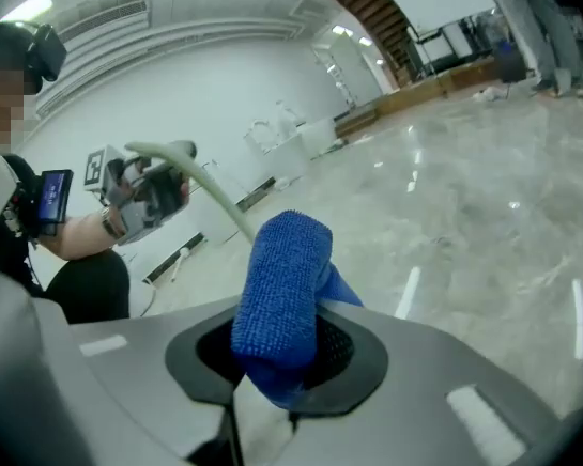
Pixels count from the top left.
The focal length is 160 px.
Say which is nearer to the lens: the surface at x=368, y=108 or the surface at x=197, y=220. -> The surface at x=197, y=220.
How distant is the surface at x=368, y=108 from the surface at x=374, y=112 (feet)? -> 0.6 feet.
Is the surface at x=168, y=138 in front of the surface at x=248, y=125, as seen from the camera? Yes or no? -> Yes.
Which one is closer up, the surface at x=374, y=112 or the surface at x=221, y=104? -> The surface at x=221, y=104.
Need depth of the surface at x=404, y=99 from the camera. Answer in feet. -> 5.6 feet.
Judging from the image, how far is the surface at x=248, y=125 from the surface at x=168, y=138 (feet)? -> 3.6 feet.
How far would I have to move to get from the surface at x=404, y=99 to the surface at x=197, y=220 in a straight line (feet)? -> 10.4 feet.
